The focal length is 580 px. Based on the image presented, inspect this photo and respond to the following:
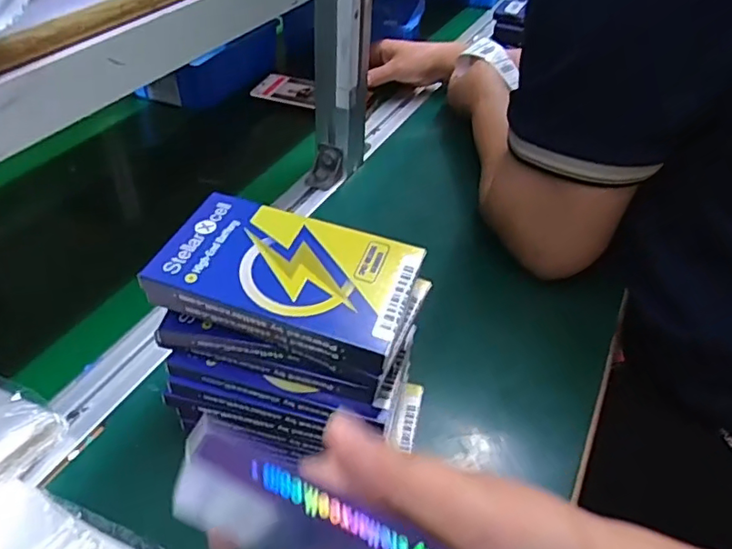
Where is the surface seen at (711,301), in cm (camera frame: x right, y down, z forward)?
(29.3, 2.3, 49.7)

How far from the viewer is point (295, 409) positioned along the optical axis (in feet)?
1.09

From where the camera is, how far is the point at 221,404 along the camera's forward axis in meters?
0.34

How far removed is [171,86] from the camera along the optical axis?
72.0cm

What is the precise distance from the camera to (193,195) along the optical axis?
85.4cm

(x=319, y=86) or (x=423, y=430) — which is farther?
(x=423, y=430)

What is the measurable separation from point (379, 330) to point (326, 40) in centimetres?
35.8

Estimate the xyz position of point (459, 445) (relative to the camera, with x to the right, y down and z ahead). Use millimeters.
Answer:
(119, 219, 740)

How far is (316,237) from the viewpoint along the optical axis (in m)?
0.33

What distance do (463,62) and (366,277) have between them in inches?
19.64

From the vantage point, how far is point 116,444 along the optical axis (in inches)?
15.44

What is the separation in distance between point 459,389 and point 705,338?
28.7 cm

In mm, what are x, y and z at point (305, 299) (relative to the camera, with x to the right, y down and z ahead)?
(-31, 13, 292)

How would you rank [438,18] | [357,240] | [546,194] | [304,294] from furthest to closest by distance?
[438,18] > [546,194] > [357,240] > [304,294]

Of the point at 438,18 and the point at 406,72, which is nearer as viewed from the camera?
the point at 406,72

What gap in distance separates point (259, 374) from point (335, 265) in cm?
8.1

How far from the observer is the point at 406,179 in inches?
27.33

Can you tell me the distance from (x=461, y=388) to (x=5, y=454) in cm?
50.5

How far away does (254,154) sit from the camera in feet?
2.91

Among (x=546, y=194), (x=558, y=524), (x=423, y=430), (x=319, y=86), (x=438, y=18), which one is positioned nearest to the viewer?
(x=558, y=524)

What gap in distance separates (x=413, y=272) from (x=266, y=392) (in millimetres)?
109

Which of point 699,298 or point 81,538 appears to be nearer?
point 81,538

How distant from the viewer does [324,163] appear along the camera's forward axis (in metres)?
0.62
